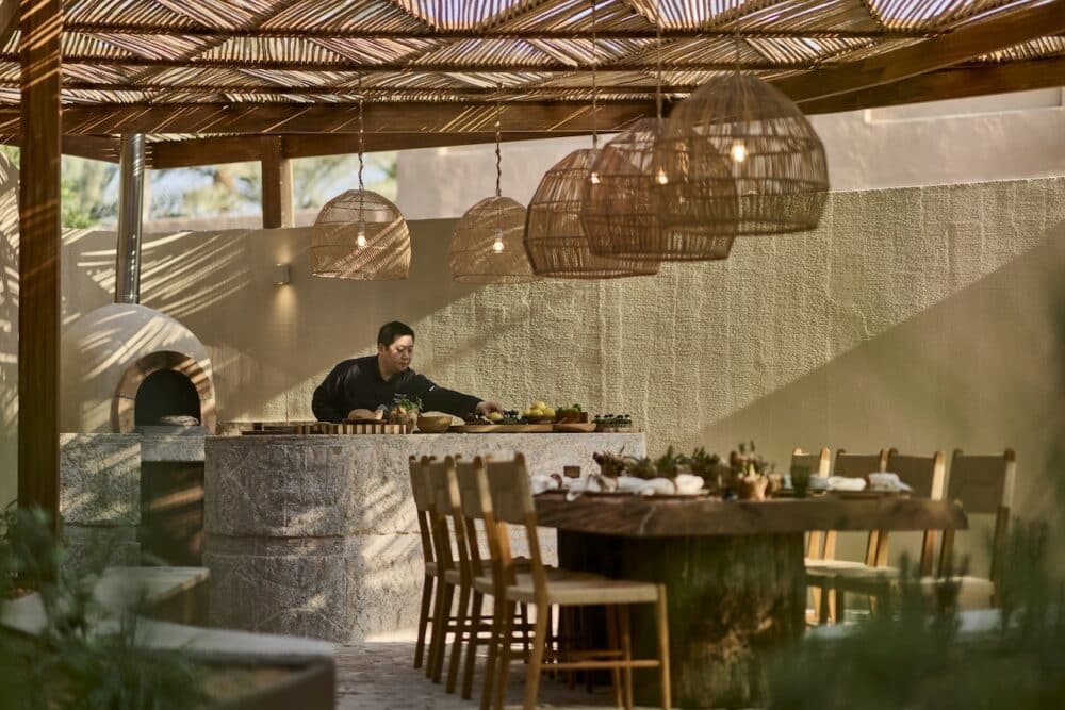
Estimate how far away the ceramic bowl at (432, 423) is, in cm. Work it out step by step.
Edges: (416, 423), (452, 423)
Real size: about 17.1 cm
Size in the image = 452 - 416 = 36 px
Focal length: about 2510 px
Depth = focal length * real size / size in the image = 2510 * 17.1 / 36 = 1192.2 cm
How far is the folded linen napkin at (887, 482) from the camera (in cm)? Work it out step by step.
Edges: (867, 481), (910, 486)
Real size: about 14.0 cm
Size in the image = sqrt((910 - 867)^2 + (486 - 481)^2) = 43 px
Depth = focal length * real size / size in the image = 2510 * 14.0 / 43 = 817.2 cm
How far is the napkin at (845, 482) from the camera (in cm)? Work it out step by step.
Edges: (828, 483), (867, 484)
Real size: about 12.6 cm
Size in the image = sqrt((867 - 828)^2 + (484 - 483)^2) = 39 px
Depth = focal length * real size / size in the image = 2510 * 12.6 / 39 = 810.9 cm
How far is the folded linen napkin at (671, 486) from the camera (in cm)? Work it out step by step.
Edges: (641, 485), (703, 485)
Real size: about 20.7 cm
Size in the image = 703 - 641 = 62 px
Depth = focal length * real size / size in the image = 2510 * 20.7 / 62 = 838.0 cm
